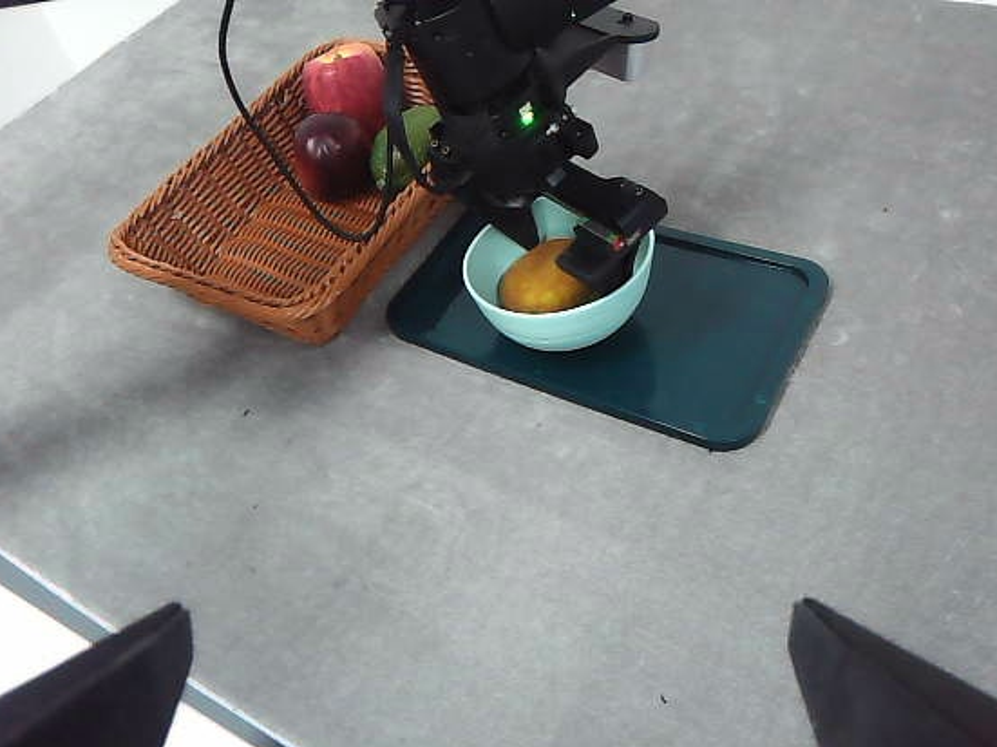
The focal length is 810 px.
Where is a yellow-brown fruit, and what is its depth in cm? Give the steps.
Position in the image: (540, 279)
Opposite edges: (499, 298), (565, 271)
Apparent size = sqrt((565 - 499)**2 + (298 - 271)**2) = 71 px
Physical size ~ 4.6 cm
Depth = focal length * physical size / apparent size = 810 * 4.6 / 71 = 52.5 cm
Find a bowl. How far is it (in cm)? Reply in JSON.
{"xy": [576, 326], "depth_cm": 48.3}
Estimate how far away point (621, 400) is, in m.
0.500
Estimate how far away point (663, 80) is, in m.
0.699
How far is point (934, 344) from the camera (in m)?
0.495
